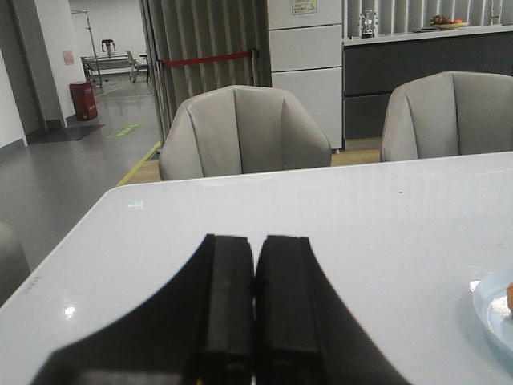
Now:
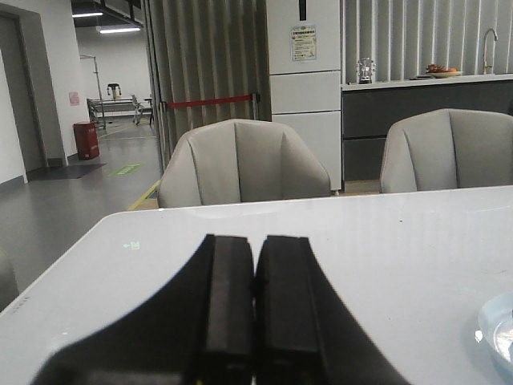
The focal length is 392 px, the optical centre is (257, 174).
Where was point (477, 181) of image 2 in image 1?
[478, 145]
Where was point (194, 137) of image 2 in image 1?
[193, 105]
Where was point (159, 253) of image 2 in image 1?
[164, 229]
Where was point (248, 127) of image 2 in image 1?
[248, 93]
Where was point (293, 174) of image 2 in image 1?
[294, 141]
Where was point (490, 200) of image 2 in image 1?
[490, 168]
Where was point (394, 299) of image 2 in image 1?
[392, 276]
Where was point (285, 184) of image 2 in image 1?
[286, 151]
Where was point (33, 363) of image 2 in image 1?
[48, 345]
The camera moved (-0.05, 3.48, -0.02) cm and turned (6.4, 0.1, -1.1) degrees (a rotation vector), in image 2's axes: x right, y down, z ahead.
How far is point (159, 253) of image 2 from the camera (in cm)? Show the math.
Same point in image 1: (164, 229)
Lens distortion: small
With the camera's turn undone = (164, 229) rotated by (-6.4, -0.1, 1.1) degrees = (160, 273)
Shift in y = 273 − 253 = 20 px
Pixels from centre = 273 − 174 = 99 px
Depth = (focal length × move down − pixels from centre × move ahead) ÷ shift = (392 × 3.48 − 99 × (-0.02)) ÷ 20 = (1364.16 − (-1.98)) ÷ 20 = 1366.14 ÷ 20 = 68.3 cm
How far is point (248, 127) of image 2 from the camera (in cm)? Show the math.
Same point in image 1: (248, 93)
Lens distortion: small
With the camera's turn undone = (248, 93) rotated by (-6.4, -0.1, 1.1) degrees = (249, 138)
Shift in y = 138 − 127 = 11 px
Pixels from centre = 138 − 174 = -36 px
Depth = (focal length × move down − pixels from centre × move ahead) ÷ shift = (392 × 3.48 − (-36) × (-0.02)) ÷ 11 = (1364.16 − 0.72) ÷ 11 = 1363.44 ÷ 11 = 123.9 cm
